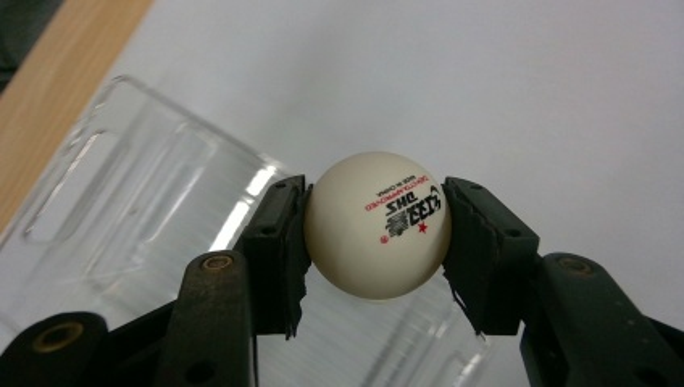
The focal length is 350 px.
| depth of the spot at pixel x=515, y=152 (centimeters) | 25.4 |
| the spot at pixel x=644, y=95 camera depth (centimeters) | 25.1 |
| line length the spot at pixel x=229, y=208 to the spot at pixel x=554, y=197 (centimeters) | 23.7 |
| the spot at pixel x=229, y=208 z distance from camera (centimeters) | 26.5 |
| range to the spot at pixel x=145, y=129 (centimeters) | 27.6 |
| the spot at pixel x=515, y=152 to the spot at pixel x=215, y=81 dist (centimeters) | 23.5 |
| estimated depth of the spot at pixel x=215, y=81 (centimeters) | 27.6 |
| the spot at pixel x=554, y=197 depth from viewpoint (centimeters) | 24.9 |
